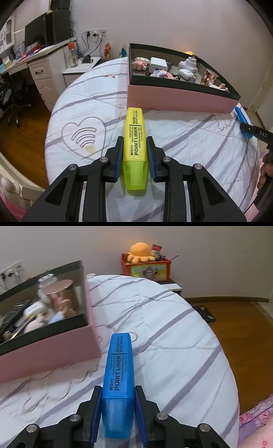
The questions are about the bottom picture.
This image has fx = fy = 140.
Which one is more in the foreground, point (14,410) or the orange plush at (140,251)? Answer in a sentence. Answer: Of point (14,410) and the orange plush at (140,251), the camera is closer to point (14,410).
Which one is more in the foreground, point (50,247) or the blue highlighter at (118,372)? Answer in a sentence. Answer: Of point (50,247) and the blue highlighter at (118,372), the camera is closer to the blue highlighter at (118,372).
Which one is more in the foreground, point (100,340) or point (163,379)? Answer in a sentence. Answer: Of point (100,340) and point (163,379), the camera is closer to point (163,379).
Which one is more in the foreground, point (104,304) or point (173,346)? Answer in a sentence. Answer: Of point (104,304) and point (173,346), the camera is closer to point (173,346).
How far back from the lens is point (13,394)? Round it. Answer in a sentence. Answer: In camera coordinates, point (13,394) has a depth of 12 cm.
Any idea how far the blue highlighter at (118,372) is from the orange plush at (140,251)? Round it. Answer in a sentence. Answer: The distance from the blue highlighter at (118,372) to the orange plush at (140,251) is 96 cm.
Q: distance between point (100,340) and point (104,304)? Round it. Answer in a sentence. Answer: Going straight from point (100,340) to point (104,304) covers 8 cm.
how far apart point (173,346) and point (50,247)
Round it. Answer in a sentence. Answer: Measured point to point, point (173,346) and point (50,247) are 116 cm apart.
